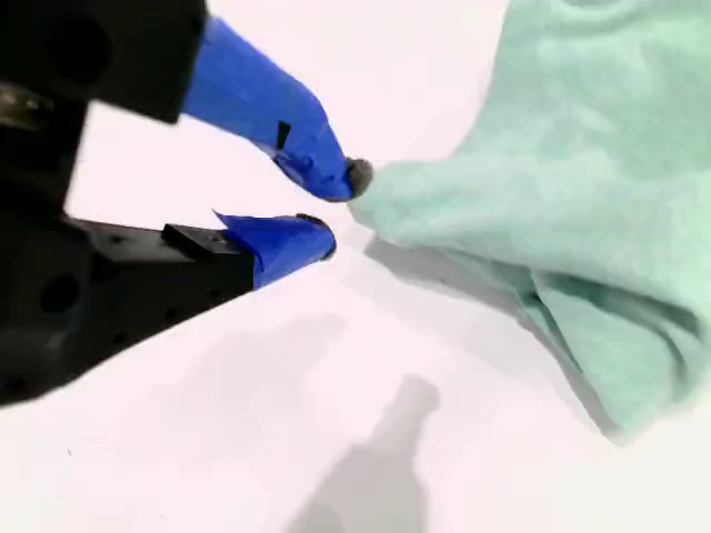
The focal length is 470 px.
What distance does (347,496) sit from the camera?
0.177 meters

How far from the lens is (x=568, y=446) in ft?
0.466

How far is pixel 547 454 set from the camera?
14.4cm

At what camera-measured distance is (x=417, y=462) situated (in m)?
0.167

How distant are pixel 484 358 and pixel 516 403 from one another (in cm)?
2.0

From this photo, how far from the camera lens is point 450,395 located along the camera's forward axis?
173mm

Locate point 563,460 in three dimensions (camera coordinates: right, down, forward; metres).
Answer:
(0.053, 0.065, 0.141)

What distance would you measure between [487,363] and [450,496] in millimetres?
48

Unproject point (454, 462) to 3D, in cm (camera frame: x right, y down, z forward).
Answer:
(2.5, 7.5, 16.0)

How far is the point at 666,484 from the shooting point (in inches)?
4.90

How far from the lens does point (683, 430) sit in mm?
129

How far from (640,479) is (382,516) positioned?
83 millimetres

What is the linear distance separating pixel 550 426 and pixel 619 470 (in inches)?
0.83

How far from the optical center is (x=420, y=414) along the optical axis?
0.176m

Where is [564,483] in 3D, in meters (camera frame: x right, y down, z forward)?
(0.052, 0.071, 0.138)

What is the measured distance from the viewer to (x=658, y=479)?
12.6 cm

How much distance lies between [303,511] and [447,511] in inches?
2.44

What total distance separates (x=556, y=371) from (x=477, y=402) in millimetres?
29
